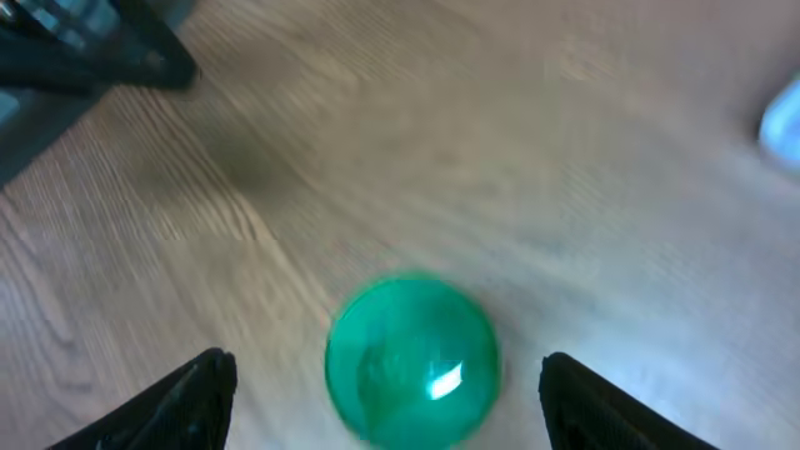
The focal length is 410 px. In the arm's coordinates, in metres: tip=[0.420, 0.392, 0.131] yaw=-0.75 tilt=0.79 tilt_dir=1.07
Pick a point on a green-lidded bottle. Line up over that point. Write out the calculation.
Green-lidded bottle: pixel (413, 354)
Going straight down, the gripper lands at: (430, 369)
Offset right in the image ≈ -0.006 m
Offset up in the image ≈ 0.005 m
Image right, in the arm's axes = (cos(yaw), sin(yaw)) = (cos(-0.75), sin(-0.75)) = (0.732, -0.682)
Image up, in the arm's axes = (-sin(yaw), cos(yaw)) = (0.682, 0.732)
Move = offset right · image right + offset up · image up = -0.006 · (0.732, -0.682) + 0.005 · (0.682, 0.732) = (-0.001, 0.008) m
New position = tip + move = (0.420, 0.392) + (-0.001, 0.008) = (0.419, 0.400) m
Distance to move = √((-0.001)² + 0.008²) = 0.008 m
Lined up already (within 0.02 m)? 0.008 < 0.02, so yes
